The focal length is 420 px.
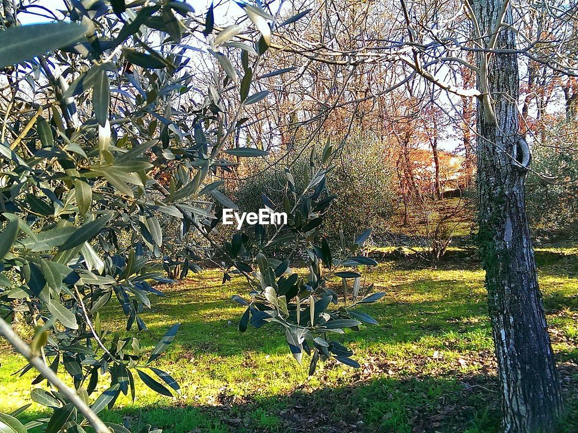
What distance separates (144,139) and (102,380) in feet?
14.1

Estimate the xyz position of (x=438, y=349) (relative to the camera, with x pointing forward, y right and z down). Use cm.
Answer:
(484, 178, 158)

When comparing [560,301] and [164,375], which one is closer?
[164,375]

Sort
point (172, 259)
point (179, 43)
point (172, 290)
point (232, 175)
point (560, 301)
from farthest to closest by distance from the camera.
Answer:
point (172, 290) > point (232, 175) > point (560, 301) > point (172, 259) > point (179, 43)

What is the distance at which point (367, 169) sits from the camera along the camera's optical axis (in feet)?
29.0

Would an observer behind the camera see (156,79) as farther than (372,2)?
No

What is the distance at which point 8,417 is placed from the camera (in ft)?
2.42

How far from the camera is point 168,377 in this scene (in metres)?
1.23

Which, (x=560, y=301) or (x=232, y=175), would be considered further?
(x=232, y=175)

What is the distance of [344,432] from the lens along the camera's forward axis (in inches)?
135

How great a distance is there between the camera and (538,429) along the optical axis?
2784 millimetres

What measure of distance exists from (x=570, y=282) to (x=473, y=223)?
11.0 feet

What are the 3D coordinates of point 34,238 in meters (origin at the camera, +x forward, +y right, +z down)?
(0.70, -0.40, 0.03)

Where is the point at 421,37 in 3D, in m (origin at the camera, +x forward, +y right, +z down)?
(2.27, 0.74, -0.99)

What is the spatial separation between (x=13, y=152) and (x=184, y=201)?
388 millimetres

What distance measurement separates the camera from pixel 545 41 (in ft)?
7.36

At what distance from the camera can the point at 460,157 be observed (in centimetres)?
1265

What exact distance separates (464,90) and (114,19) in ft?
6.32

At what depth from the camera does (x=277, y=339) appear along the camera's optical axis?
19.5ft

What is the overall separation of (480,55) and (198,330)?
5788mm

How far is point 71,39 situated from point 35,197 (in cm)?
71

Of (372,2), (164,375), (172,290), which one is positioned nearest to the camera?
(164,375)

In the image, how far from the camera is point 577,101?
1182cm
